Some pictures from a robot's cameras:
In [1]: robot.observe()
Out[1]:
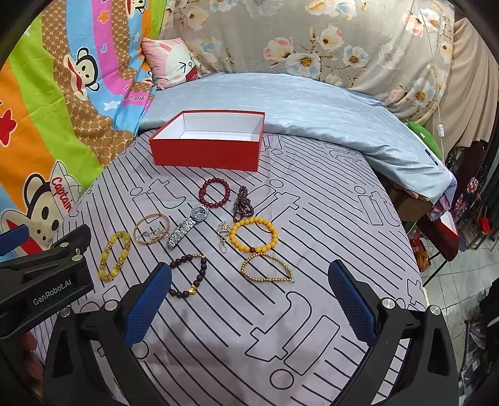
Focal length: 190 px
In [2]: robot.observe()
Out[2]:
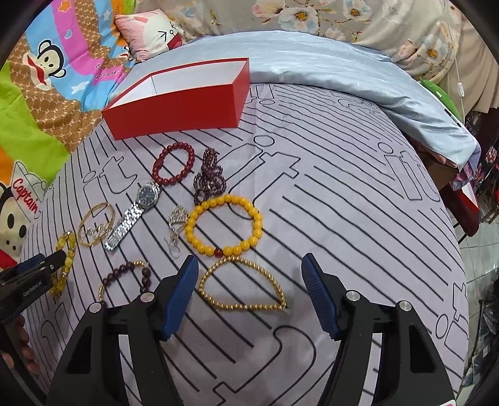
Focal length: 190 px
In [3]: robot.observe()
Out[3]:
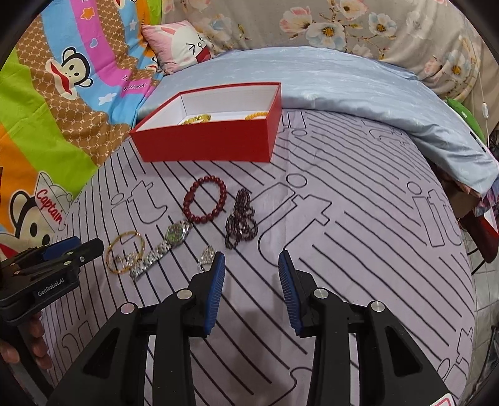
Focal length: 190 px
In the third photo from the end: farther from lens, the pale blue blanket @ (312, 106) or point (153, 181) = the pale blue blanket @ (312, 106)
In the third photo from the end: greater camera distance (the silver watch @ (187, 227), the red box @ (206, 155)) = the red box
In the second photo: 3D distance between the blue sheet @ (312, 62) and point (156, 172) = 0.48m
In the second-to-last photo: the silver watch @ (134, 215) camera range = 0.18m
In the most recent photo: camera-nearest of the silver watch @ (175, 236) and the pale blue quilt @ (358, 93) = the silver watch
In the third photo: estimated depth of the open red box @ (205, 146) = 0.26m
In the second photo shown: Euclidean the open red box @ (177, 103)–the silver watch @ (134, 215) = 0.16m
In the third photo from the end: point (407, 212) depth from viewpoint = 0.55m
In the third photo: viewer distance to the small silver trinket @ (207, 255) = 0.18m
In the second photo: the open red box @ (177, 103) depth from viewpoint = 0.22m
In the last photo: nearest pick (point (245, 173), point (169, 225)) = point (169, 225)
